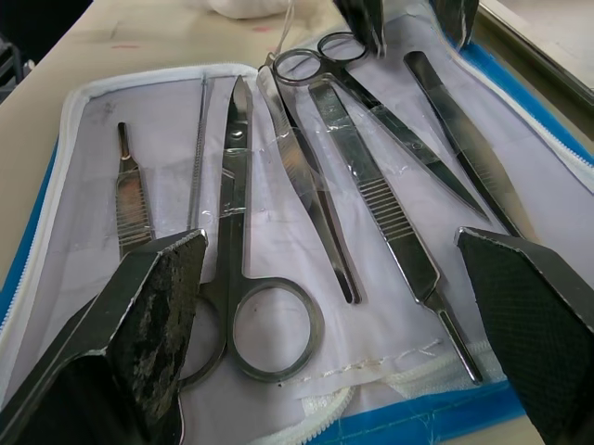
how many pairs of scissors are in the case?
two
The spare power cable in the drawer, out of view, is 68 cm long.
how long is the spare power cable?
68 cm
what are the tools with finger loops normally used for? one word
cutting
Let me know the depth of the instruments located at (320, 177).
approximately 0.121 m
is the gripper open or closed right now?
open
